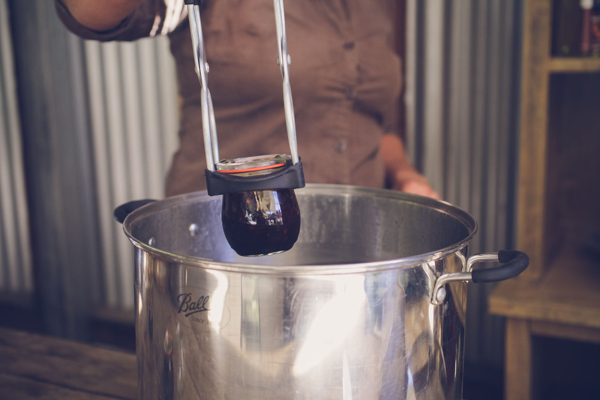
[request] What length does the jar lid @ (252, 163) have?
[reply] From one end to the other, the jar lid @ (252, 163) is roughly 6.5 cm.
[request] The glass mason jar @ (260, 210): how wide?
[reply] The glass mason jar @ (260, 210) is approximately 7.0 cm in width.
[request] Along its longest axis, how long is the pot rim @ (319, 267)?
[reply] The length of the pot rim @ (319, 267) is about 29.3 cm.
